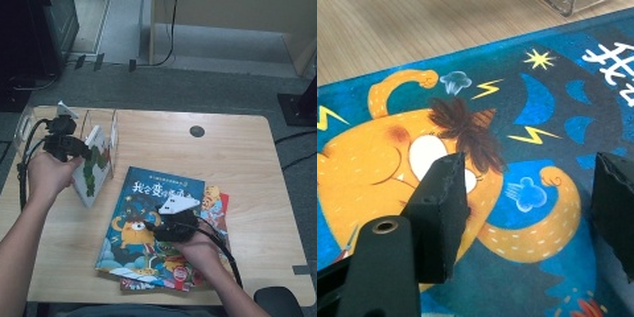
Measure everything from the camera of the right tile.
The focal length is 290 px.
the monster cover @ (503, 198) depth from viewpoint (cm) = 11
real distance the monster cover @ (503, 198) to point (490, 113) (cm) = 4
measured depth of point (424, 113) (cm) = 14
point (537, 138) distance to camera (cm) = 12
